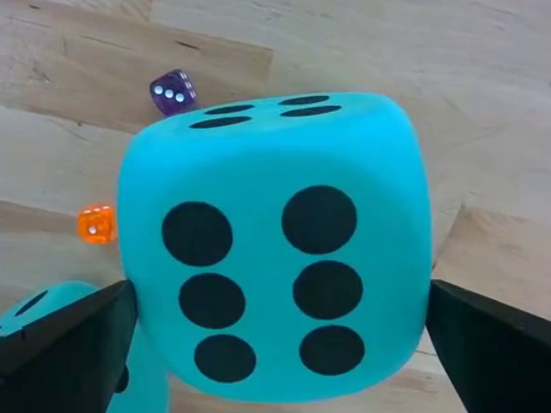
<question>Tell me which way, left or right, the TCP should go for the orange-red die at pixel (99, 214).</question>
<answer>left</answer>
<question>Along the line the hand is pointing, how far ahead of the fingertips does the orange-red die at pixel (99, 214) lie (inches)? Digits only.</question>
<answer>2.7</answer>
